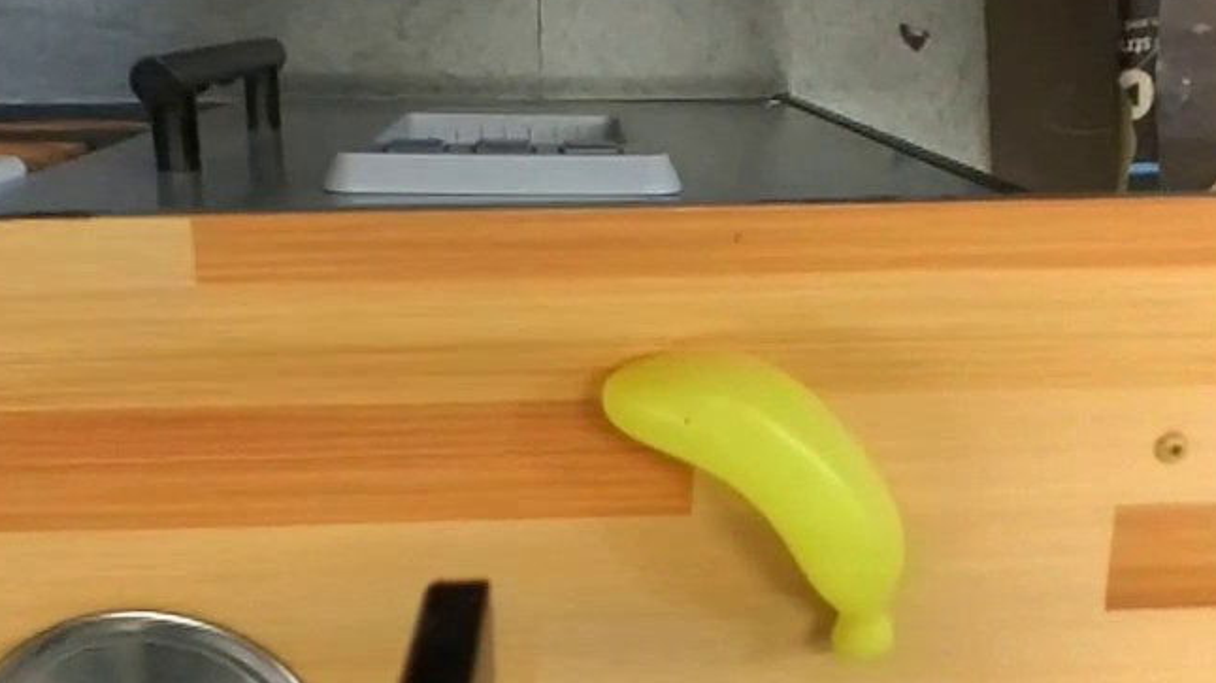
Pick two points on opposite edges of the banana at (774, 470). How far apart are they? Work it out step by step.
True size ≈ 8.3 cm
Edges: (658, 353), (897, 594)
Size in pixels = √((897 − 658)² + (594 − 353)²) = 339 px
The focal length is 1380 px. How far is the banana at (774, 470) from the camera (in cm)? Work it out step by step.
Depth = focal length × true size / size in pixels = 1380 × 8.3 / 339 = 33.8 cm
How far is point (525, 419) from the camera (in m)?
0.337
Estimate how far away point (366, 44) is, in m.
0.824
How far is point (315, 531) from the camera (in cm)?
34.1
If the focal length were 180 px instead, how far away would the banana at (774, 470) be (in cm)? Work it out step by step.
Depth = focal length × true size / size in pixels = 180 × 8.3 / 339 = 4.4 cm
